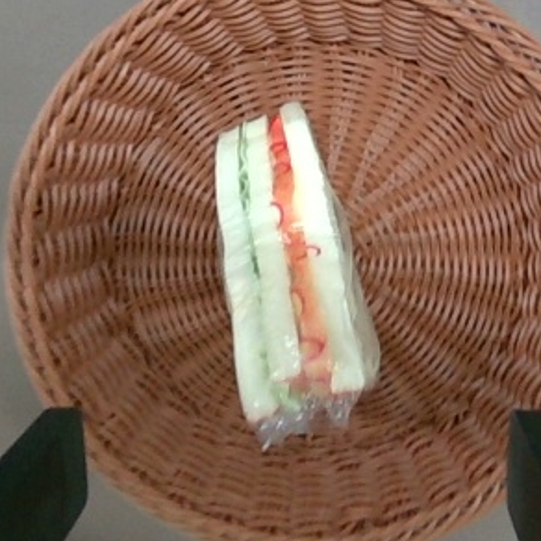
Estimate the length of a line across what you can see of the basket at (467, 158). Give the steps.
True size ≈ 29.0 cm
Opposite edges: (95, 466), (533, 39)
Size in the image = √((533 - 95)² + (466 - 39)²) = 612 px
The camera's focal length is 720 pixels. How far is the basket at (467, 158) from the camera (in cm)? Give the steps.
Depth = focal length · true size / size in the image = 720 · 29.0 / 612 = 34.1 cm
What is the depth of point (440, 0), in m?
0.324
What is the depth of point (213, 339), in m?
0.384
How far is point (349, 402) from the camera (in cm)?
28.0
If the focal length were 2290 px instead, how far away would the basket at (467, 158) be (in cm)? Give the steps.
Depth = focal length · true size / size in the image = 2290 · 29.0 / 612 = 108.5 cm
